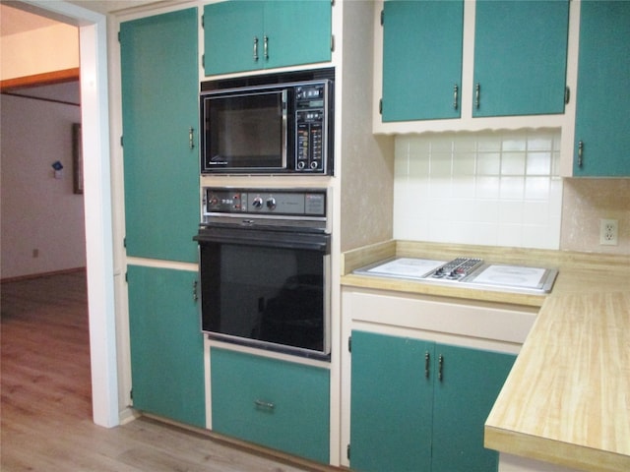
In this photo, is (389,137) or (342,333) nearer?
(342,333)

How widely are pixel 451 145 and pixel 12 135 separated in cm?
566

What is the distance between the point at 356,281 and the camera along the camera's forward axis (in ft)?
6.63

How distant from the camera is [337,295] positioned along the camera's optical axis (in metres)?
2.06

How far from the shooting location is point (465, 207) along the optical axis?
2416mm

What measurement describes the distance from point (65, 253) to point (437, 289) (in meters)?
6.19

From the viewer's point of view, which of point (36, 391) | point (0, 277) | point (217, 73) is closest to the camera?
point (217, 73)

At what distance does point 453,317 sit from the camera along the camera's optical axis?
1.85m

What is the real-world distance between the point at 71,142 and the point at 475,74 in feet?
20.2

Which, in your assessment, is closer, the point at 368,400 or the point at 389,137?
the point at 368,400

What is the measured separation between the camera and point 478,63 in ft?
6.67

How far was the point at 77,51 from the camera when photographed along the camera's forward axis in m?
2.97

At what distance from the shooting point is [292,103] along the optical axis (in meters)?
2.05

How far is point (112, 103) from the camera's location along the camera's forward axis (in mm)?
2525

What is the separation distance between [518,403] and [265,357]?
1509mm

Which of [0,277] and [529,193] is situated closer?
[529,193]

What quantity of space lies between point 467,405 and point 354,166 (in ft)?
3.33

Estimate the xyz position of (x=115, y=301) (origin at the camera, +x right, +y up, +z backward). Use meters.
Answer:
(-1.00, -0.33, -2.59)

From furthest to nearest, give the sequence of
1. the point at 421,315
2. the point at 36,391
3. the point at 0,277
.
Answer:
the point at 0,277
the point at 36,391
the point at 421,315

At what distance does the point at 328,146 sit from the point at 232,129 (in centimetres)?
47

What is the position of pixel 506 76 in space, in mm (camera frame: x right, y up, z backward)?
(739, 617, -1987)

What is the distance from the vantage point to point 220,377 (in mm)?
2367

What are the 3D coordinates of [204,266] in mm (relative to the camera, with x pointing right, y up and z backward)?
(-498, -139, -2314)
